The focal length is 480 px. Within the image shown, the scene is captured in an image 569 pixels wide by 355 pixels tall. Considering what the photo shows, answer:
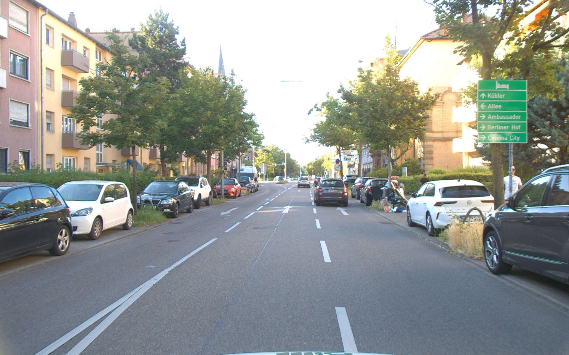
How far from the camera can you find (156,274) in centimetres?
776

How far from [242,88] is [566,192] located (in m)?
25.2

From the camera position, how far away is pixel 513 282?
7.30m

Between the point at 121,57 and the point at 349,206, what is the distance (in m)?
13.7

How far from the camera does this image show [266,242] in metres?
11.1

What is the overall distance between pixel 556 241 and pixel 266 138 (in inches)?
1535

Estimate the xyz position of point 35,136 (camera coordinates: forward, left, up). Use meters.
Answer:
(30.61, 16.23, 2.34)

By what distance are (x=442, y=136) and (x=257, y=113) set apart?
27.6 metres

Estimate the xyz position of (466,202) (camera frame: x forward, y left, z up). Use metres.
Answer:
(11.85, -4.40, -0.65)

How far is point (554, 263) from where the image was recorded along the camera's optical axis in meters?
6.17

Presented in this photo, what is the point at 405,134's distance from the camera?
23.9m

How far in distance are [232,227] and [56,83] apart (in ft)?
78.5

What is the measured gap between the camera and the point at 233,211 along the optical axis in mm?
22637

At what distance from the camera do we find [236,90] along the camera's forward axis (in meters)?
29.1

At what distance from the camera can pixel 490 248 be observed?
822 cm

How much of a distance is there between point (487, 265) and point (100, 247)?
28.5 ft

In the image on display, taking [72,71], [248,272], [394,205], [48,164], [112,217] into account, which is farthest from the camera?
[72,71]

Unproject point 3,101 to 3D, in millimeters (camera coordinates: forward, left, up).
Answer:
(27285, 16318, 4003)

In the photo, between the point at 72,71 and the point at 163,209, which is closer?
the point at 163,209

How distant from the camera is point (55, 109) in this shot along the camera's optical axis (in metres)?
32.9

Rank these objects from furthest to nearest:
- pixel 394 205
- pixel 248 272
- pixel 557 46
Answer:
1. pixel 394 205
2. pixel 557 46
3. pixel 248 272

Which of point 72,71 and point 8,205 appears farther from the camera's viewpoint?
point 72,71

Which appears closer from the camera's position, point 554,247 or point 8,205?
point 554,247
